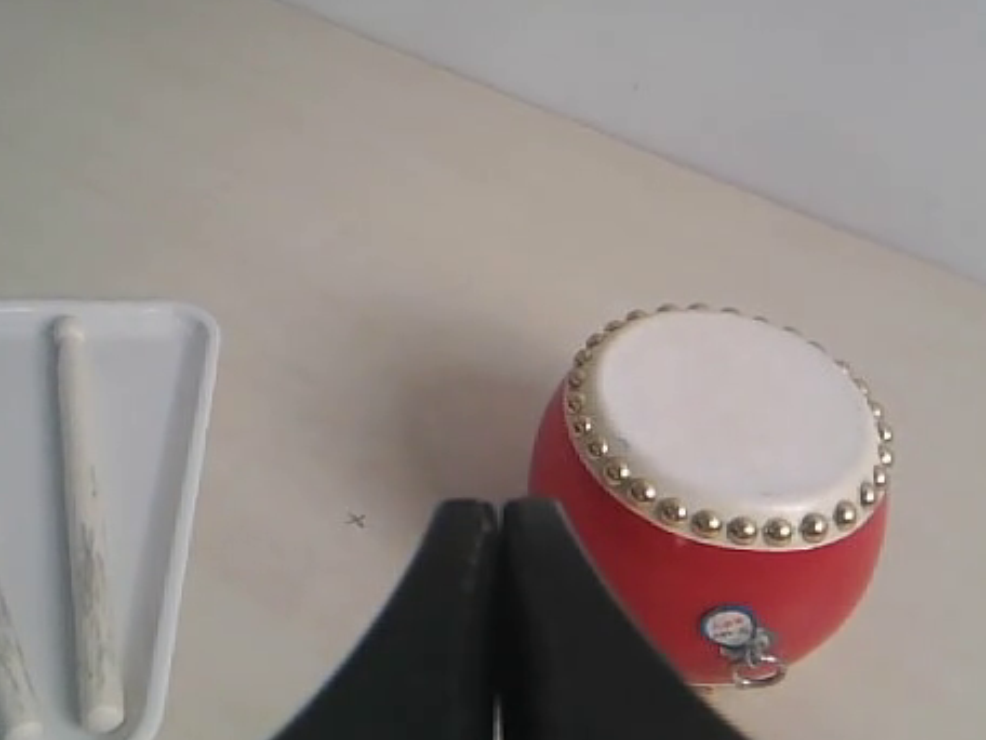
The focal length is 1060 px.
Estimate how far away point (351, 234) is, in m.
0.640
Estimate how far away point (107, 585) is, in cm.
43.1
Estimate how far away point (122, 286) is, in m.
0.581
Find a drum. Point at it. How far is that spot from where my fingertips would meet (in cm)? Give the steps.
Where the fingertips would meet: at (503, 581), depth ≈ 12.0 cm
Drum: at (712, 453), depth ≈ 37.5 cm
Forward = object depth − fingertip depth = 37.5 − 12.0 = 25.5 cm
Right of the fingertips ≈ 7.7 cm
Down from the fingertips ≈ 2.7 cm
Straight-line distance = √(forward² + right² + down²) = √(25.5² + 7.7² + 2.7²) = 26.8 cm
